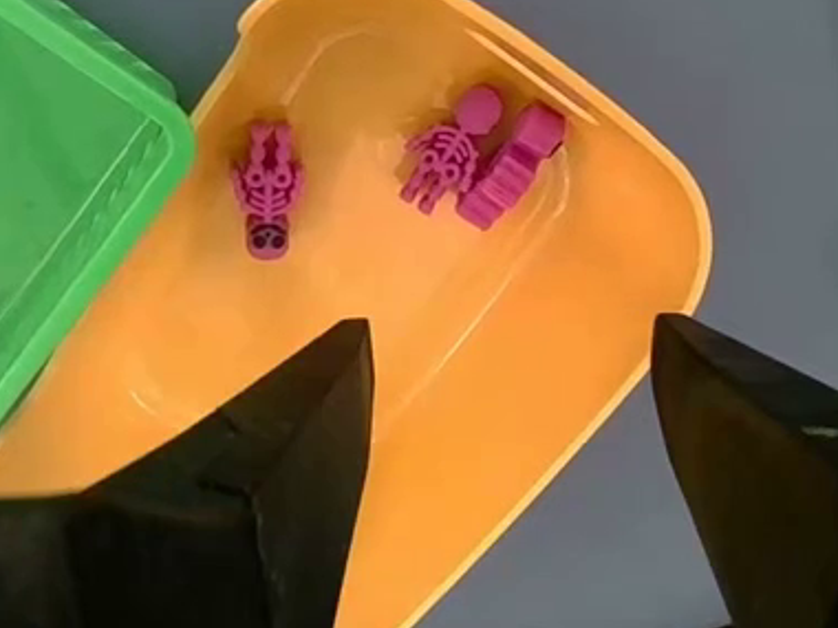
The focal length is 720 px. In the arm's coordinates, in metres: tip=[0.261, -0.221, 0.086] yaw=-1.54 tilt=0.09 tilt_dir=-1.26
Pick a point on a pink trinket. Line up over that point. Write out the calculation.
Pink trinket: at (448, 150)
Where the gripper would land: (455, 209)
Gap right in the image ≈ -0.003 m
Gap up in the image ≈ 0.016 m
Image right, in the arm's axes = (cos(yaw), sin(yaw)) = (cos(-1.54), sin(-1.54)) = (0.031, -1.000)
Image up, in the arm's axes = (-sin(yaw), cos(yaw)) = (1.000, 0.031)
Move = gap right × image right + gap up × image up = -0.003 × (0.031, -1.000) + 0.016 × (1.000, 0.031) = (0.016, 0.003) m
New position = tip + move = (0.261, -0.221) + (0.016, 0.003) = (0.277, -0.218) m
Length of the move = √(0.016² + 0.003²) = 0.016 m
Lined up before the move (within 0.02 m)? 0.016 < 0.02, so yes
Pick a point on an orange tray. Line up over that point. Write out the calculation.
Orange tray: at (512, 309)
Where the gripper would land: (455, 209)
Gap right in the image ≈ 0.016 m
Gap up in the image ≈ -0.030 m
Image right, in the arm's axes = (cos(yaw), sin(yaw)) = (cos(-1.54), sin(-1.54)) = (0.031, -1.000)
Image up, in the arm's axes = (-sin(yaw), cos(yaw)) = (1.000, 0.031)
Move = gap right × image right + gap up × image up = 0.016 × (0.031, -1.000) + (-0.030) × (1.000, 0.031) = (-0.030, -0.017) m
New position = tip + move = (0.261, -0.221) + (-0.030, -0.017) = (0.231, -0.238) m
Length of the move = √((-0.030)² + (-0.017)²) = 0.034 m
Lined up before the move (within 0.02 m)? 0.034 ≥ 0.02, so no
